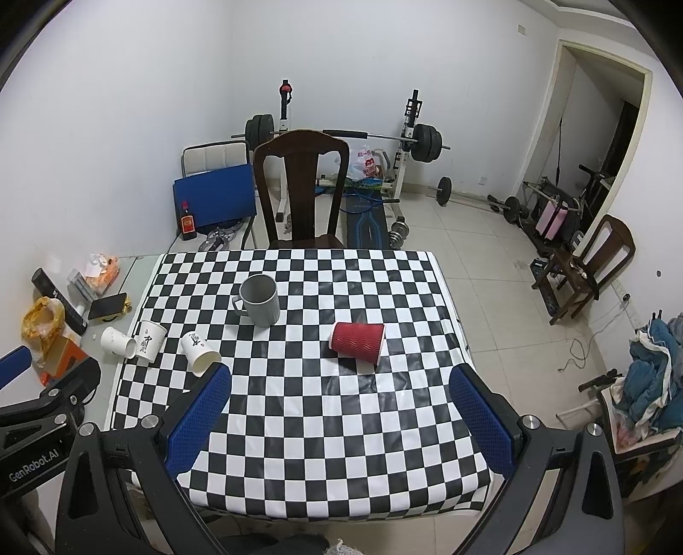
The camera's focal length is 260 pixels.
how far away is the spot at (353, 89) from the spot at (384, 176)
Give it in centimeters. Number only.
83.1
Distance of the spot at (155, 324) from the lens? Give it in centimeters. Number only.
49.7
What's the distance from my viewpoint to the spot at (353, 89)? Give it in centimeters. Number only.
170.7
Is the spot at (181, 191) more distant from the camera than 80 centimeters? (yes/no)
Yes.
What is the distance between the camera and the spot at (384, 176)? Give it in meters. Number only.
2.126
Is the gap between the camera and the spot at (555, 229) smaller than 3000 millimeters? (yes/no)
Yes.
